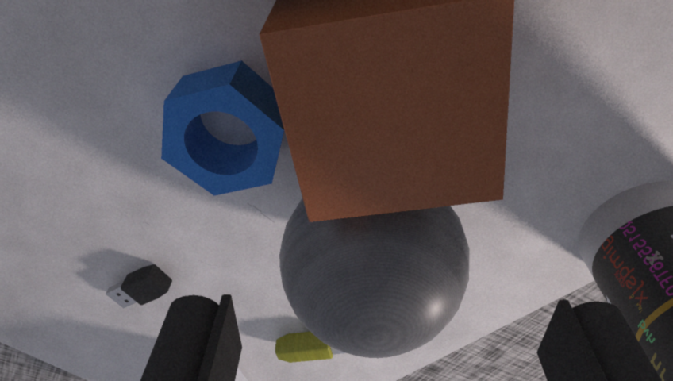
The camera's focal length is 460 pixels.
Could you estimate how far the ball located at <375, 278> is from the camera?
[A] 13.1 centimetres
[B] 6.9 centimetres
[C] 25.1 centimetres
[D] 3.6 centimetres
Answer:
[A] 13.1 centimetres
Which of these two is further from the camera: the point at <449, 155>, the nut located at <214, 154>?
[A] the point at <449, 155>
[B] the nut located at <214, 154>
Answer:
[B] the nut located at <214, 154>
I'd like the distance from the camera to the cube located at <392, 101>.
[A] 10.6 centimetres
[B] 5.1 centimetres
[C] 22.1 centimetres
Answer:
[A] 10.6 centimetres
